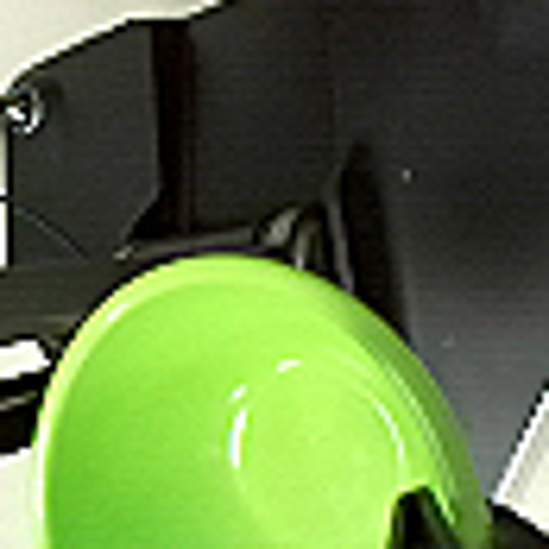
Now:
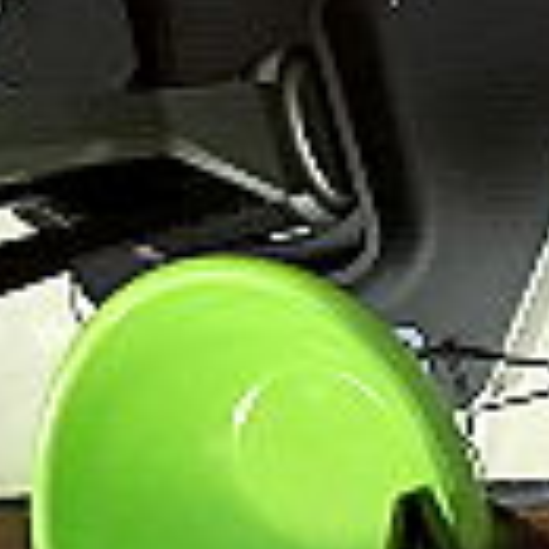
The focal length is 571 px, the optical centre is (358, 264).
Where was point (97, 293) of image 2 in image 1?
hidden
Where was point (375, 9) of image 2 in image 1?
[387, 183]
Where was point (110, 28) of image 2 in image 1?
[141, 157]
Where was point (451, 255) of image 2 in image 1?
hidden
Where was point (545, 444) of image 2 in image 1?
out of view
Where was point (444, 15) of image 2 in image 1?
[451, 197]
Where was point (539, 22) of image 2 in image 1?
[537, 216]
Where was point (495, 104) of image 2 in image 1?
[491, 284]
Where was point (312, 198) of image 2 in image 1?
hidden
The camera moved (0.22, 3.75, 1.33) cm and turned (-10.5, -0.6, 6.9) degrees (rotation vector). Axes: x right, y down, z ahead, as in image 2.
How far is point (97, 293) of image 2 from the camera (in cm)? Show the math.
Match in image 1: hidden, so can't triangulate
Depth by eye ≈ 58.1 cm
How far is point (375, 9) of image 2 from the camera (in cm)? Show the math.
Match in image 1: (387, 183)
Lens distortion: small
With the camera's turn undone = (387, 183) rotated by (10.5, 0.6, -6.9) degrees = (378, 69)
Disparity in y = 69 - 9 = 60 px
Pixels from centre = 69 - 264 = -195 px
Depth = (focal length * move down - pixels from centre * move ahead) / disparity = (571 * 3.75 - (-195) * 1.33) / 60 = (2141.25 - (-259.35)) / 60 = 2400.6 / 60 = 40.0 cm
